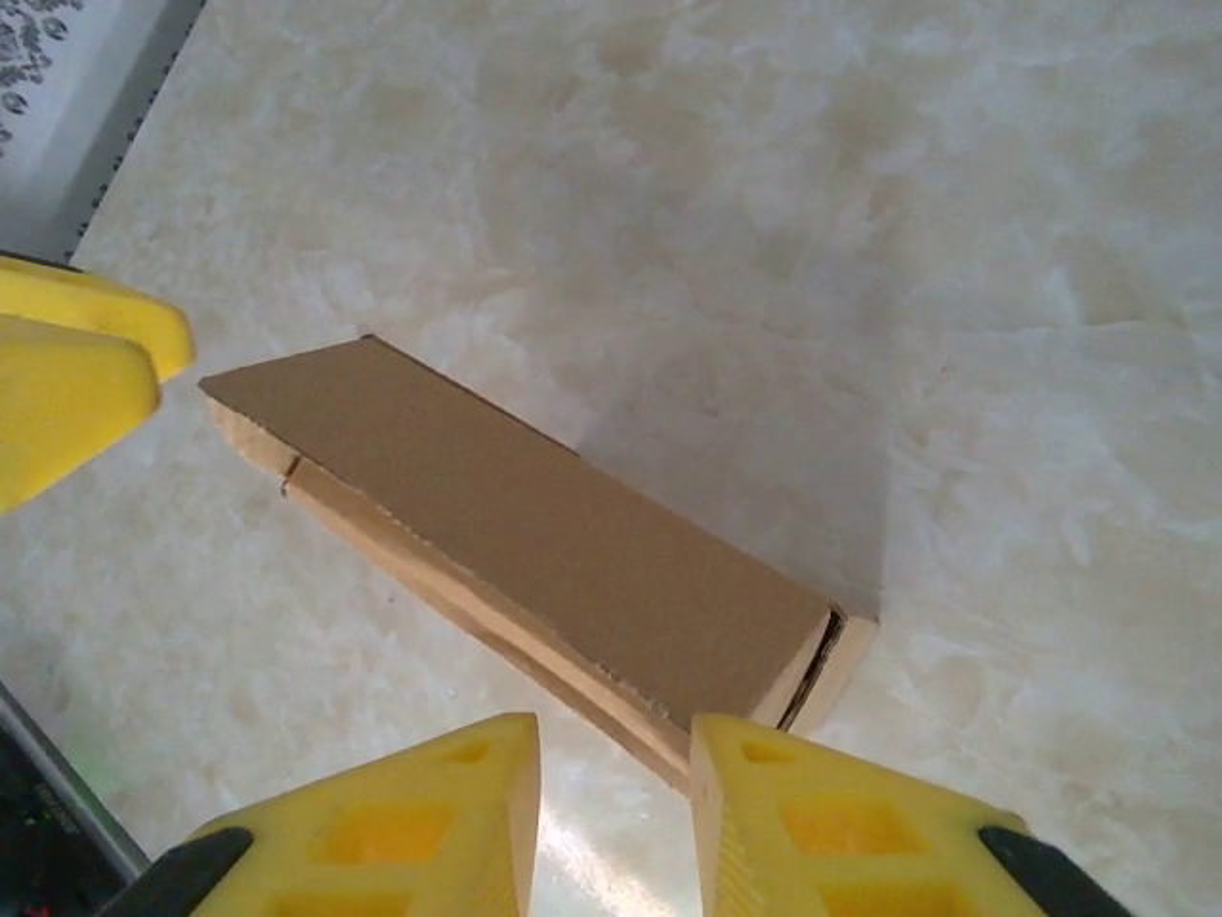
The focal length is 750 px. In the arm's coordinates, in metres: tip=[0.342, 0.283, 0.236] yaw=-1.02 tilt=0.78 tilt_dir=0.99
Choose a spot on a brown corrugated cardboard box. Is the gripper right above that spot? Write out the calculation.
Brown corrugated cardboard box: at (461, 491)
Spot straight below the gripper: (831, 684)
Gap right in the picture ≈ -0.060 m
Gap up in the picture ≈ 0.048 m
Picture right, in the arm's axes = (cos(yaw), sin(yaw)) = (cos(-1.02), sin(-1.02)) = (0.523, -0.852)
Picture up, in the arm's axes = (-sin(yaw), cos(yaw)) = (0.852, 0.523)
Move = gap right · picture right + gap up · picture up = -0.060 · (0.523, -0.852) + 0.048 · (0.852, 0.523) = (0.010, 0.076) m
New position = tip + move = (0.342, 0.283) + (0.010, 0.076) = (0.352, 0.359) m
Length of the move = √(0.010² + 0.076²) = 0.077 m
Lined up (within 0.02 m)? 0.077 ≥ 0.02, so no
